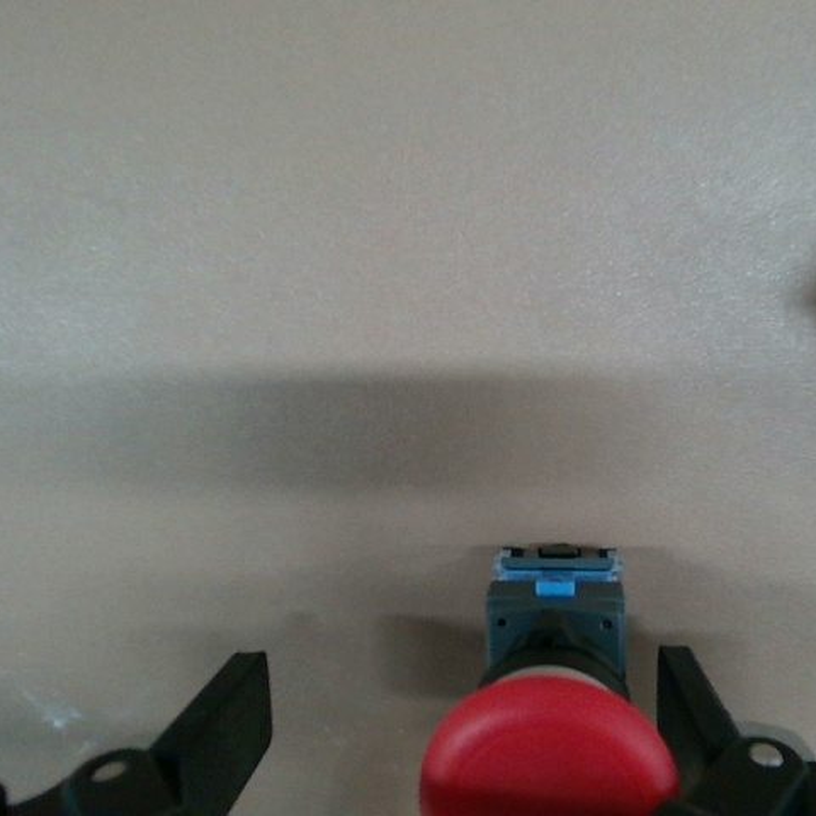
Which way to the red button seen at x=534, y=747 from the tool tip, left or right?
right
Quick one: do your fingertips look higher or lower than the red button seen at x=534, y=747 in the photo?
higher
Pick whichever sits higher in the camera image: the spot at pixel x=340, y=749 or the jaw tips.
the jaw tips
